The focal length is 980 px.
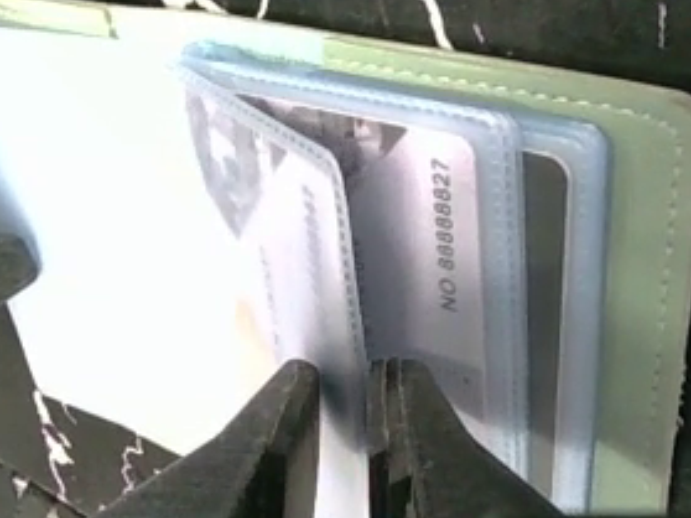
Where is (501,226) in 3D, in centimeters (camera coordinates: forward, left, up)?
(13.1, -2.1, 0.4)

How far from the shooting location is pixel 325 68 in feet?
0.487

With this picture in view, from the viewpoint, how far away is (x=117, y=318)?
0.201 meters

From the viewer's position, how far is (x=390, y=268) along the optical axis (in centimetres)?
14.6

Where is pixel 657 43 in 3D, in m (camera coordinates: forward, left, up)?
(0.118, -0.039, 0.027)

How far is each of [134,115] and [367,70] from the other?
0.152ft

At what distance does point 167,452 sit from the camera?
24.0 centimetres

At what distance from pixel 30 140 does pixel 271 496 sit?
109mm

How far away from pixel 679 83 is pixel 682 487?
6.6cm

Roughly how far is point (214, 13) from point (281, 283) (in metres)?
0.045

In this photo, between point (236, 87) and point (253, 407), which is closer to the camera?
point (253, 407)

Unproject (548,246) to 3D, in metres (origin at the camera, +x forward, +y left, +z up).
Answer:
(0.130, -0.027, 0.002)

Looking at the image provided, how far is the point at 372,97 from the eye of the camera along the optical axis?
0.450ft

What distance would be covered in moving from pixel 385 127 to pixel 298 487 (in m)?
0.051

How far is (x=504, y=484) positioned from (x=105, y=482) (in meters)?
0.200

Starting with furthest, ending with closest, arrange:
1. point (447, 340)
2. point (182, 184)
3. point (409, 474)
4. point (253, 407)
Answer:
point (182, 184) > point (447, 340) > point (253, 407) > point (409, 474)

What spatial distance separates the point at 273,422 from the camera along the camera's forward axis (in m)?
0.113

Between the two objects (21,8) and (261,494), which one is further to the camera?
(21,8)

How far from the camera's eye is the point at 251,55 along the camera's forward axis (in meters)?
0.155

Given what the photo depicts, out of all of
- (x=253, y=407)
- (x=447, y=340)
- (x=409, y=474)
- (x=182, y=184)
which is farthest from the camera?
(x=182, y=184)

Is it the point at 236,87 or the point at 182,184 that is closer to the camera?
the point at 236,87

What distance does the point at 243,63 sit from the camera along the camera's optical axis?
153 mm

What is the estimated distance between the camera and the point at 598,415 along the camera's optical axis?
0.142 meters
